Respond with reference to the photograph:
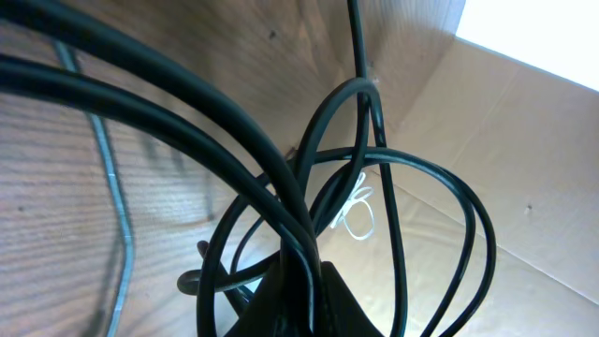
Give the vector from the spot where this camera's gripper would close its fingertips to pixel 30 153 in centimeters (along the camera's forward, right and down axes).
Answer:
(0.0, -8.5, -3.9)

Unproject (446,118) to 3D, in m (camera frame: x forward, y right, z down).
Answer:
(0.790, 0.379, -0.132)

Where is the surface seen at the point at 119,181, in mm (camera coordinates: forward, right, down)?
(132, -80, 5)

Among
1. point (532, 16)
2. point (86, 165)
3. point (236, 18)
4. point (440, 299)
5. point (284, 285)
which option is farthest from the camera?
point (440, 299)

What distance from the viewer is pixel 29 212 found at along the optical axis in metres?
0.106

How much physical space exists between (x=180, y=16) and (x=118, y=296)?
0.518 ft

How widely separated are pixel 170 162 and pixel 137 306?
4.50 inches

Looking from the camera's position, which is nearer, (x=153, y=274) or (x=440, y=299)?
(x=153, y=274)

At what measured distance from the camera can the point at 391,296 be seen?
0.818m

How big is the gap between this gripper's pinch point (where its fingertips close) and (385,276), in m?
0.807

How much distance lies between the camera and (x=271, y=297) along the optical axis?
67 millimetres

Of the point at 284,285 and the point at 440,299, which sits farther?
the point at 440,299

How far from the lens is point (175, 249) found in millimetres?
201

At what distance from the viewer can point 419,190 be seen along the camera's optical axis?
2.652ft

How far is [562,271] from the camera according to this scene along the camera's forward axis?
2.285ft

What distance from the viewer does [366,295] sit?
2.752ft

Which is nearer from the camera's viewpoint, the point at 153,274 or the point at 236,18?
the point at 236,18

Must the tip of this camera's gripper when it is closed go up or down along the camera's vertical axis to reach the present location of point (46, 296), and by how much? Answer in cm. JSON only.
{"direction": "down", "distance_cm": 2.2}

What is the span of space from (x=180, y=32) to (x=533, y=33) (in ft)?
2.572

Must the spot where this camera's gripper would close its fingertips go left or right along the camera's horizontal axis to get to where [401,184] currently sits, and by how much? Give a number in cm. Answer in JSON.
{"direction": "right", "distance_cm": 27.2}

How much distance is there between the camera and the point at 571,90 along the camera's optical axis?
2.308 feet

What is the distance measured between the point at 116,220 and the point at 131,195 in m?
0.014

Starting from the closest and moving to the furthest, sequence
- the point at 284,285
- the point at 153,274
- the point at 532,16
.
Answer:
the point at 284,285 < the point at 153,274 < the point at 532,16

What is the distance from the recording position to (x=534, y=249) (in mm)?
715

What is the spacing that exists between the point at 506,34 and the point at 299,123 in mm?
685

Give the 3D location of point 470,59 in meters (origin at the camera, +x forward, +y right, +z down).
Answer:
(0.779, 0.435, -0.283)

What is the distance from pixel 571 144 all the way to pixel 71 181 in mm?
925
